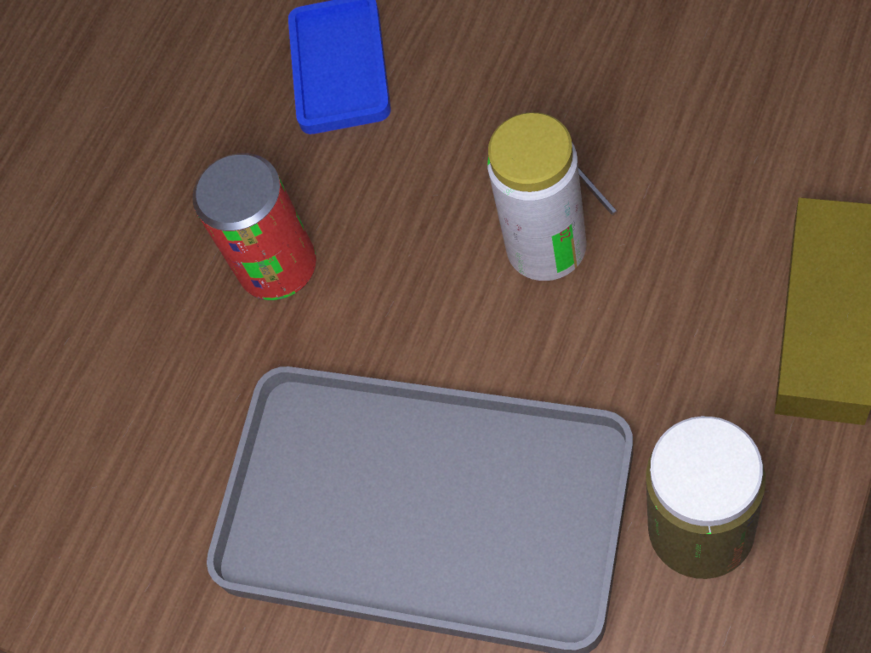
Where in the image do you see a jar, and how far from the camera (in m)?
[704,496], 0.809 m

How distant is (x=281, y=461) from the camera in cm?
100.4

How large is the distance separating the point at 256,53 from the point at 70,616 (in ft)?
1.67

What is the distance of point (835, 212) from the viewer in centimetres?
98.2

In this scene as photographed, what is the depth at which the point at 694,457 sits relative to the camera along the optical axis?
0.82m

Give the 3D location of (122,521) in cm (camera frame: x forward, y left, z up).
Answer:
(100.6, 23.6, -14.7)

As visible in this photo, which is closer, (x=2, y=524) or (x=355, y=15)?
(x=2, y=524)

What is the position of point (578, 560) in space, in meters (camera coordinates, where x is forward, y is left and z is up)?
(0.936, -0.101, -0.164)

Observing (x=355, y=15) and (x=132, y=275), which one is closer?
(x=132, y=275)

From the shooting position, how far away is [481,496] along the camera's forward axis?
3.174ft

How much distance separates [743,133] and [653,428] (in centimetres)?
26.3

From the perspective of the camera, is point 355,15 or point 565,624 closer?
point 565,624

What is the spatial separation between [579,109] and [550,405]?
0.27m

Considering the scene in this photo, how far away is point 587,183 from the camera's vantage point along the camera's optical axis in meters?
1.06

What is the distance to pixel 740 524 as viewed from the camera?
2.684ft

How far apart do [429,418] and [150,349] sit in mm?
239

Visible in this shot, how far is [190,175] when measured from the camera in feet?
3.72

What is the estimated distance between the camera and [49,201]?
3.753 feet
